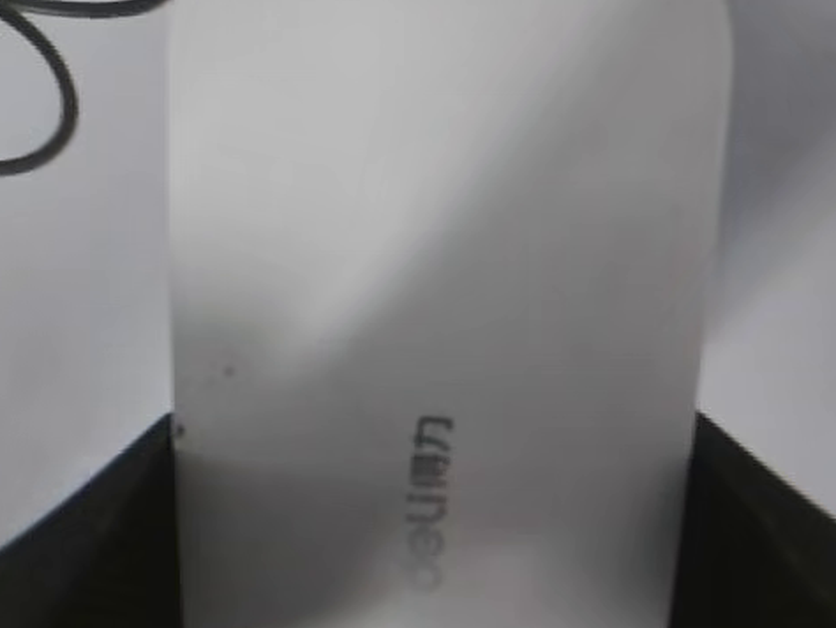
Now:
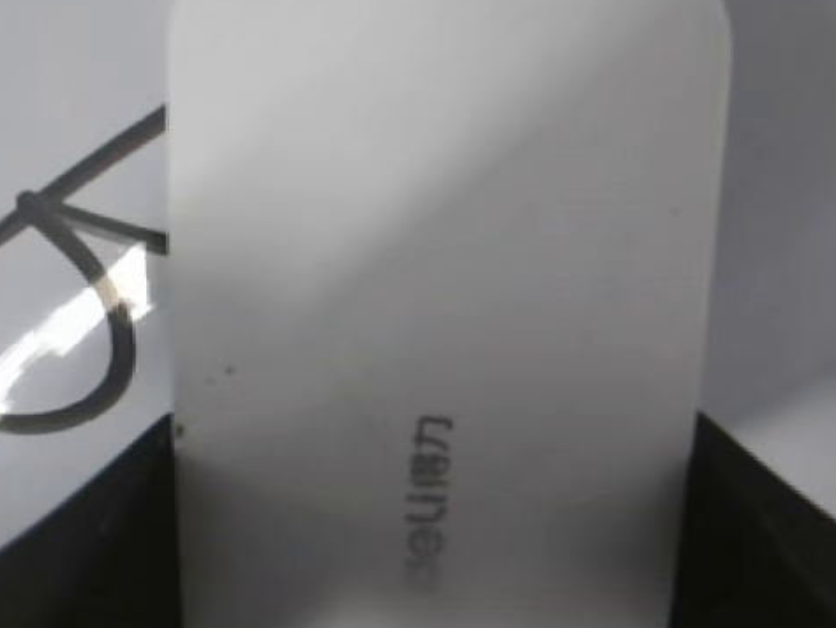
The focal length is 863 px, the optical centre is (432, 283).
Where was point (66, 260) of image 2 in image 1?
[32, 52]
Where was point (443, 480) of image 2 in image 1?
moved
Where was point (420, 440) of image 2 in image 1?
moved
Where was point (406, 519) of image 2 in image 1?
moved
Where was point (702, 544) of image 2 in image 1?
on the gripper
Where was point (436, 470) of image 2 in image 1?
moved
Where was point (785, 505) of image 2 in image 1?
on the gripper
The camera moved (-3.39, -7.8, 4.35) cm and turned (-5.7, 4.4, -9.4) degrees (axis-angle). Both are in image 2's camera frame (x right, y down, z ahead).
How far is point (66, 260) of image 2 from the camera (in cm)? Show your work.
In image 1: (32, 52)
Lens distortion: small
Without the rotation = (32, 52) rotated by (5.7, -4.4, 9.4) degrees = (-14, -128)
Shift in y = -128 - 260 = -388 px
Pixels from centre = -128 - 283 = -411 px
Depth = (focal length * move down - pixels from centre * move ahead) / shift = (863 * (-7.8) - (-411) * 4.35) / (-388) = (-6731.4 - (-1787.85)) / (-388) = -4943.55 / (-388) = 12.7 cm
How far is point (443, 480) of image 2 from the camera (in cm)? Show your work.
In image 1: it moved, so can't triangulate
Depth: about 10.4 cm
